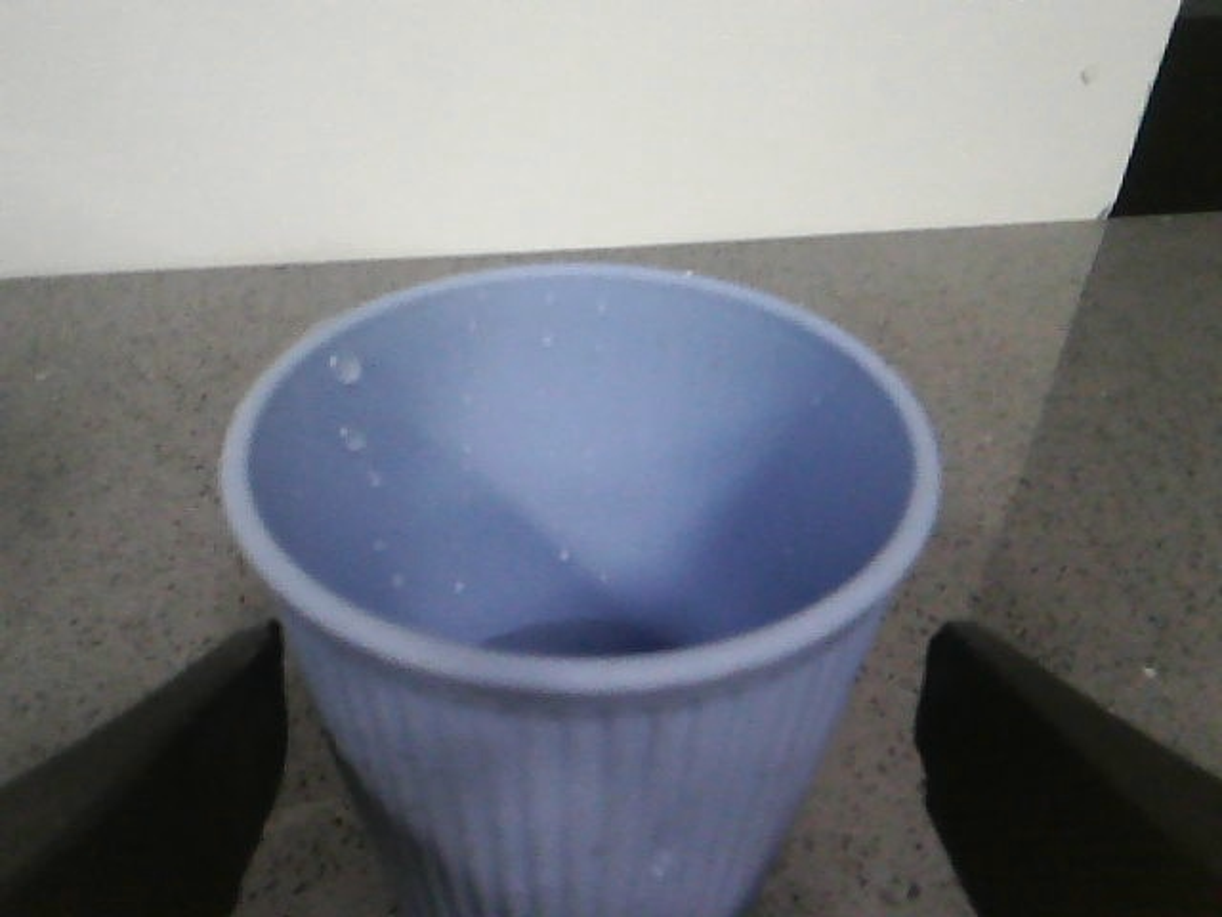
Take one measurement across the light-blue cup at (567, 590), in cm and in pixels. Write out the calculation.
True size ≈ 6.2 cm
Endpoints: (273, 590), (894, 590)
Apparent size = 894 - 273 = 621 px
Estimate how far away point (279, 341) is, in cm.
33.7
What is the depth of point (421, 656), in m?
0.092
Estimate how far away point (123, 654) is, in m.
0.222
